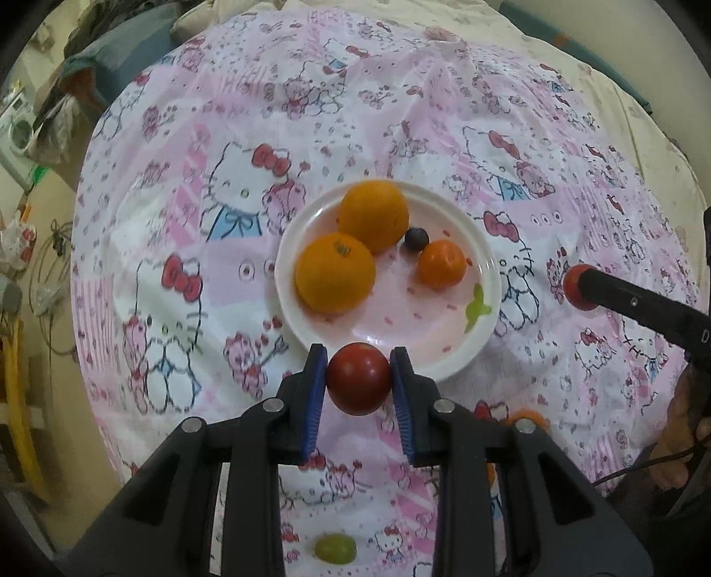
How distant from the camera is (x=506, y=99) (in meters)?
0.37

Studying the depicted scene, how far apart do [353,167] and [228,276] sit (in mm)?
168

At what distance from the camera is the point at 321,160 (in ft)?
0.89

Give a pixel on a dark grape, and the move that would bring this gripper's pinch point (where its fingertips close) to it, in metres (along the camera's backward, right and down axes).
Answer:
[417,239], offset (-0.121, 0.057, -0.078)

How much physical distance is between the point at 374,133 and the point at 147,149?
0.29 m

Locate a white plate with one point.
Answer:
(482, 262)

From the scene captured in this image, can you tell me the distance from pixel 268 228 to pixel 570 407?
0.35m

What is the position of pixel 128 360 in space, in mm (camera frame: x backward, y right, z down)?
(-171, -201, 66)

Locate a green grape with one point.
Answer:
(336, 548)

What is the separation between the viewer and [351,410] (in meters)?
0.11

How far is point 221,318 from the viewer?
20.0 cm

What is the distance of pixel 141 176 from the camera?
8.72 inches

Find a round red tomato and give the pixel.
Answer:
(359,377)

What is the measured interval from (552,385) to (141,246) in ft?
1.40

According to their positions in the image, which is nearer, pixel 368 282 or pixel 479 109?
pixel 368 282

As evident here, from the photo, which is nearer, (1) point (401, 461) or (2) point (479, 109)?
(1) point (401, 461)

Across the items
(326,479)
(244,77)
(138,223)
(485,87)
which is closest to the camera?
(326,479)

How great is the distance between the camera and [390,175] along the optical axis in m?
0.28

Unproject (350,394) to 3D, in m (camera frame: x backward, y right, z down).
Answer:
(-0.105, -0.003, 0.044)

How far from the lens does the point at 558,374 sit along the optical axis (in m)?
0.21

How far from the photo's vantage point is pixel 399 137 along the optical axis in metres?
0.29
